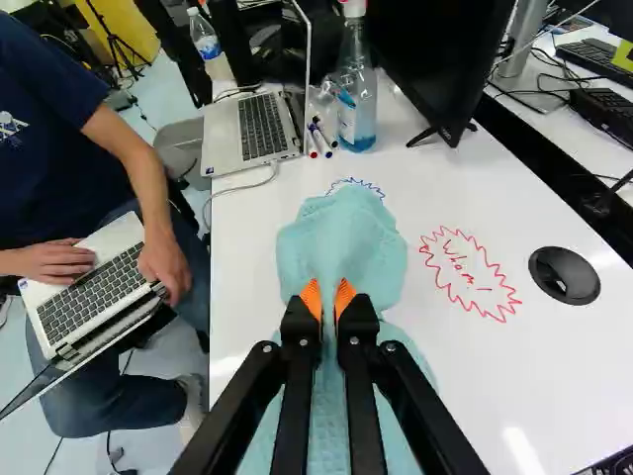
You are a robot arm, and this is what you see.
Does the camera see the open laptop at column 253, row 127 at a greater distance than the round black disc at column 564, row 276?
Yes.
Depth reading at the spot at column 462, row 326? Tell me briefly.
Estimated at 0.304 meters.
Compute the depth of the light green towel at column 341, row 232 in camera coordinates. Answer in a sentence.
It's roughly 0.207 meters from the lens.
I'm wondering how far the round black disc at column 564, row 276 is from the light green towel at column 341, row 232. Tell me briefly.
approx 0.342 meters
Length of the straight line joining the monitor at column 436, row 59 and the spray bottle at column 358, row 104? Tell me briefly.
About 0.147 meters, straight-line.
